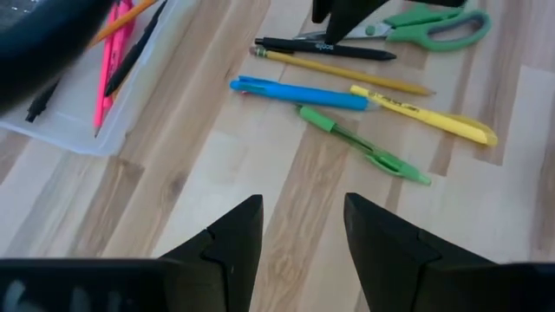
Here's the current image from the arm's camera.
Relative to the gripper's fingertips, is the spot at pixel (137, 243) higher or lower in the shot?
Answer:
Lower.
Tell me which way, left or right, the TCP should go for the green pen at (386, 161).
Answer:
right
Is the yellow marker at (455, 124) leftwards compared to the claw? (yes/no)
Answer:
No.
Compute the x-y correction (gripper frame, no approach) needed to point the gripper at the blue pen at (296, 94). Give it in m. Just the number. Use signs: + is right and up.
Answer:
[+0.005, +0.021]
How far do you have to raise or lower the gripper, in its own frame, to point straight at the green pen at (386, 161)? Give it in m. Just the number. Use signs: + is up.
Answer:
-0.032
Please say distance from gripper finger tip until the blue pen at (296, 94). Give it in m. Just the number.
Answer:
0.181
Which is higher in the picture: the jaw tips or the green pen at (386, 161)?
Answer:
The green pen at (386, 161).
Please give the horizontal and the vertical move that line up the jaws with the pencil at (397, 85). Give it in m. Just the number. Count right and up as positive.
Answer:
[+0.105, +0.029]
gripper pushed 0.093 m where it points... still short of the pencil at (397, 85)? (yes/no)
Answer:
Yes.
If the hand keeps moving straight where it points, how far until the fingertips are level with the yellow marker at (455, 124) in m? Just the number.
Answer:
0.154
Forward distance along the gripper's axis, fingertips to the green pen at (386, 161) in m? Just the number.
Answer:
0.138
